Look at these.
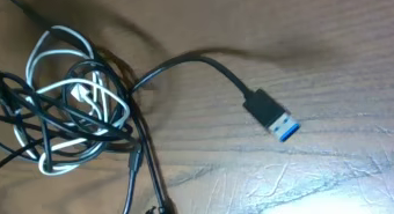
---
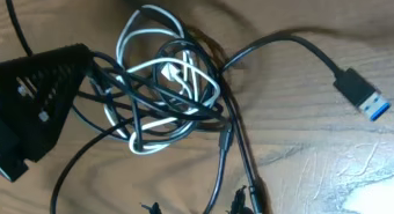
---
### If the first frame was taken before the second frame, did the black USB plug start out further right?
no

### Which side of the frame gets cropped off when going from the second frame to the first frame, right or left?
left

